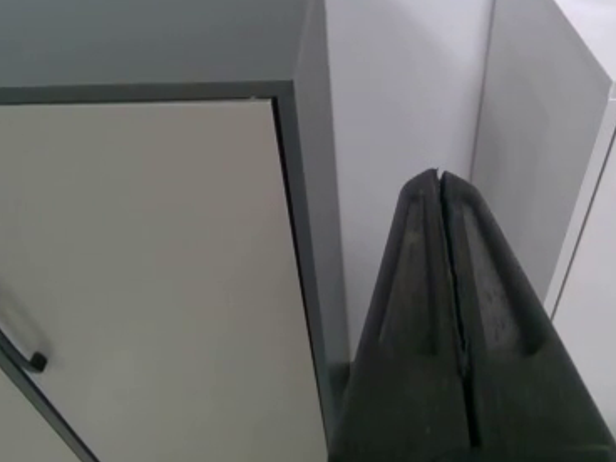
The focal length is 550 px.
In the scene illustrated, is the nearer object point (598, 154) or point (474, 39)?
point (598, 154)

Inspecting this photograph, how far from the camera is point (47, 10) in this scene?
41.8cm

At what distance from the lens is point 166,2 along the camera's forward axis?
1.372 ft

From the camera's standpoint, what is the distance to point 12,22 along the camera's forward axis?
15.99 inches

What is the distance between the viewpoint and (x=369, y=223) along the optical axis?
848mm

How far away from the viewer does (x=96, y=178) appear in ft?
1.216

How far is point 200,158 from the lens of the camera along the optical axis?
1.162 feet

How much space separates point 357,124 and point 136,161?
41.4 cm

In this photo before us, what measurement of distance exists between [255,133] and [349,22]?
0.350 meters

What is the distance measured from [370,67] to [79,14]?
349mm

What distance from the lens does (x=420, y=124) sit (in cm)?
71.5

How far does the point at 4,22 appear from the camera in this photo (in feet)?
1.335

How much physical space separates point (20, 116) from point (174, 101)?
0.089m

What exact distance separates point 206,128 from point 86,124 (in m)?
0.069

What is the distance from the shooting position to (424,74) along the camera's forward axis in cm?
66.3

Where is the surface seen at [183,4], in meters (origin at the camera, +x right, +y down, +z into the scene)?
(-0.090, -0.167, 0.415)

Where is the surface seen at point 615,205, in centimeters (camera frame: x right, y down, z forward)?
(22.2, -1.8, 36.6)

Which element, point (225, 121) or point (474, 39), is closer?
point (225, 121)

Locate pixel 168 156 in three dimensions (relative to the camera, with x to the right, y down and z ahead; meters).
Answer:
(-0.084, -0.046, 0.355)

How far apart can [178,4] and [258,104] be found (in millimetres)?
146
